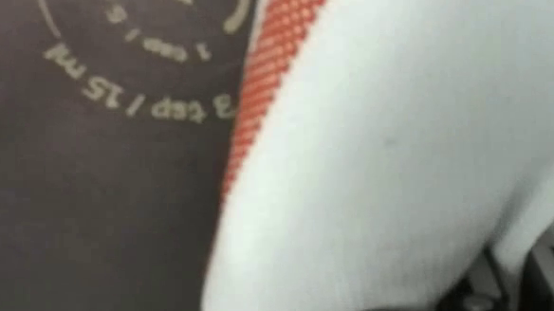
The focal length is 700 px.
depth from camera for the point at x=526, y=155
Estimated at 0.133 metres.

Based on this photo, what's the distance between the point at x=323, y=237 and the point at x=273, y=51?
Roughly 0.036 metres in a straight line.

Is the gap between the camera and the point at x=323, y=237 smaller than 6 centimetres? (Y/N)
N.

